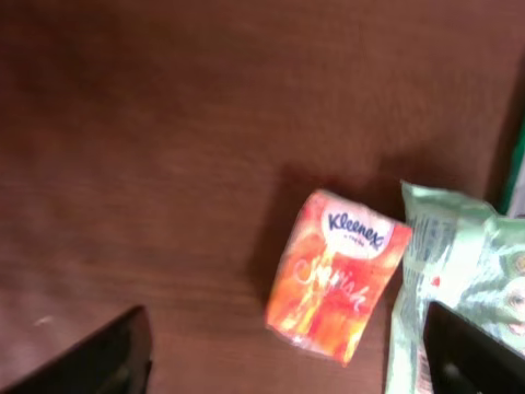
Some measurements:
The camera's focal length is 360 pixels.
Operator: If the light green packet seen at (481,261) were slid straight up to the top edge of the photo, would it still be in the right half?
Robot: yes
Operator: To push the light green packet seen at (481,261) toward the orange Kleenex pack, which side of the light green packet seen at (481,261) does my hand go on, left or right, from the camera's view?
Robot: right
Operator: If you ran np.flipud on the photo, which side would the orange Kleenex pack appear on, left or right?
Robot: right
